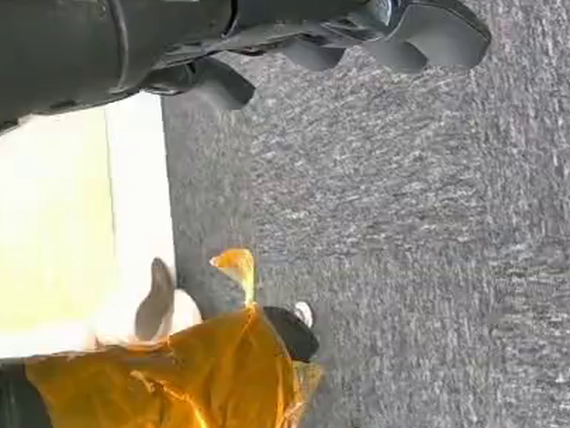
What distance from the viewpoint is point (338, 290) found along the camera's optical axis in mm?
798

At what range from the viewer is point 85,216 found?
1.18 metres

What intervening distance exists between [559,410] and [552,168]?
23.0 cm

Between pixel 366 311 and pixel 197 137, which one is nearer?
pixel 366 311

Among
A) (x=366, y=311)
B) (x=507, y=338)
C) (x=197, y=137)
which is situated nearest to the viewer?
(x=507, y=338)

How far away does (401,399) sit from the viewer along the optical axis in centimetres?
71.5

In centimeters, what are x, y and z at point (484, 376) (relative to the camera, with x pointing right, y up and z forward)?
(21.1, -17.1, 61.7)

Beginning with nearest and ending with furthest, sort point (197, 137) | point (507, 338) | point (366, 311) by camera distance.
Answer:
point (507, 338), point (366, 311), point (197, 137)

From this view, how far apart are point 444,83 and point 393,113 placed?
0.259 feet

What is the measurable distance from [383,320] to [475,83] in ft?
0.99

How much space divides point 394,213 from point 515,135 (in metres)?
0.18

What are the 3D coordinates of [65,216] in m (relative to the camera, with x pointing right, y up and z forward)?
(-0.406, -0.004, 1.156)

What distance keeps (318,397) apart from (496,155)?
0.43 m

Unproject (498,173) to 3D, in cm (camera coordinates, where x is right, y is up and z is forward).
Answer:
(21.5, 4.0, 59.2)

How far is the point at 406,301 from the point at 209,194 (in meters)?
0.47

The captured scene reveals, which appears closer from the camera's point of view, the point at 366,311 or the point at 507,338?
the point at 507,338

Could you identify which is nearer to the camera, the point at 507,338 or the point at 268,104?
the point at 507,338

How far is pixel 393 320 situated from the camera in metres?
0.72

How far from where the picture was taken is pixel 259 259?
0.94 metres

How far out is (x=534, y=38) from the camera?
555 millimetres

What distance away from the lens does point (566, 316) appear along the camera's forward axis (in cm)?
54.0

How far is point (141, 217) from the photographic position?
3.903ft

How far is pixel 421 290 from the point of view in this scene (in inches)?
26.86
